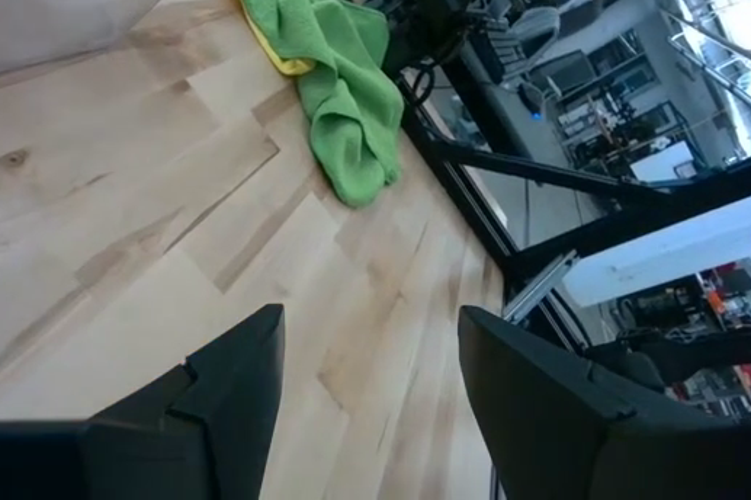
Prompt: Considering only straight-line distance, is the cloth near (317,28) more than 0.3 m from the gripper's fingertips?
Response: yes

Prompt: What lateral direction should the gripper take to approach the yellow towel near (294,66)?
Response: left

